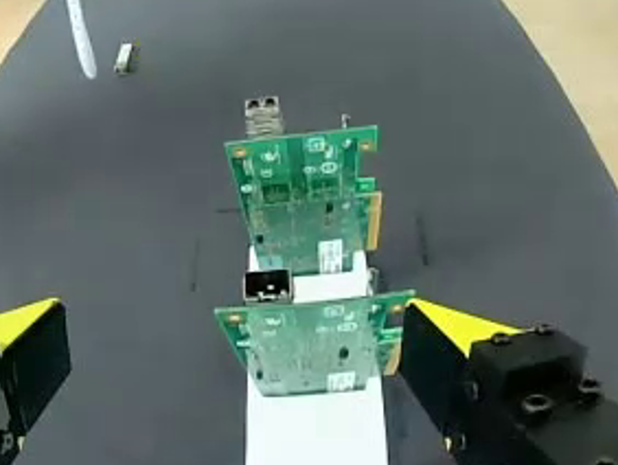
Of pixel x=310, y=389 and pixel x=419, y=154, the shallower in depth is pixel x=310, y=389.
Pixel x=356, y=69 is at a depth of 440 mm.
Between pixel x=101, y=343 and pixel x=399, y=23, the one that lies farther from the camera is pixel x=399, y=23.
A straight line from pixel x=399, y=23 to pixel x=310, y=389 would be 411 mm long.
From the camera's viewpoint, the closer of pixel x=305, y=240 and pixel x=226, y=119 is pixel x=305, y=240.
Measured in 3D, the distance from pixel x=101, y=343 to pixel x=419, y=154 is 285 mm.
